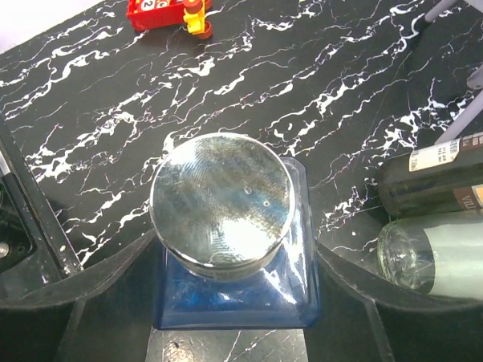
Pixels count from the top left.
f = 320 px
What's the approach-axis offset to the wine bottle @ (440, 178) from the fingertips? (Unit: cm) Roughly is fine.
13 centimetres.

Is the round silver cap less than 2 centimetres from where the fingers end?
No.

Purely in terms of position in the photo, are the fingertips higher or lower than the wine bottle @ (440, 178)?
Lower.

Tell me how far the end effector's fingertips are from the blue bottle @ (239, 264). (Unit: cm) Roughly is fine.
6 centimetres.

